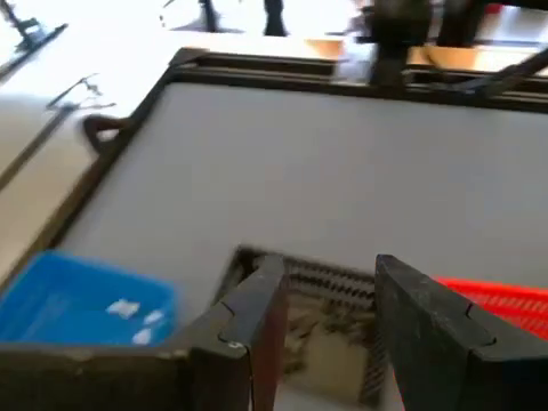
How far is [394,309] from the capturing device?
0.275 feet

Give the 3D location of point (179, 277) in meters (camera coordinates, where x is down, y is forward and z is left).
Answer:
(0.078, 0.400, 0.101)

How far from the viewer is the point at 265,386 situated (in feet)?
0.25

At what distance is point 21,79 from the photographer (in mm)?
2279

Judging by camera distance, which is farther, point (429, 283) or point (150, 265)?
point (150, 265)

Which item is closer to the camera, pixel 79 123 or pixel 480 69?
pixel 79 123

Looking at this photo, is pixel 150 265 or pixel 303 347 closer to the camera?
pixel 303 347

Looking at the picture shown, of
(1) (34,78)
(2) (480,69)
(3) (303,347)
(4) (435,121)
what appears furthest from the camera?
(1) (34,78)

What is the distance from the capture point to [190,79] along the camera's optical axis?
631 mm

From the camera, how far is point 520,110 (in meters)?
0.53

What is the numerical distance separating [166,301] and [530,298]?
1.038 feet

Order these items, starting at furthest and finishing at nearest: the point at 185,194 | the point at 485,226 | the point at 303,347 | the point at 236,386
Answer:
the point at 185,194 > the point at 485,226 > the point at 303,347 > the point at 236,386

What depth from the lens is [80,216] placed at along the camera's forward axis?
46.4 centimetres

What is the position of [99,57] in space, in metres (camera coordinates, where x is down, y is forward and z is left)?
(-0.940, 2.384, 1.107)

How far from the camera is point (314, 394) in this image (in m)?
0.31

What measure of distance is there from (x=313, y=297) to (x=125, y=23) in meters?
2.90

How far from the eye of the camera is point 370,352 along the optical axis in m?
0.33

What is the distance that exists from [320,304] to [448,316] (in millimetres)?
304

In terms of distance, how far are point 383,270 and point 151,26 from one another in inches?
116.17

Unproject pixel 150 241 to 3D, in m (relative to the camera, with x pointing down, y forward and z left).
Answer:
(0.042, 0.432, 0.143)

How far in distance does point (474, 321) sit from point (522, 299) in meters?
0.31

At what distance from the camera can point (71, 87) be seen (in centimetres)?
218.5

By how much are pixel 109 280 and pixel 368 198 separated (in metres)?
0.30
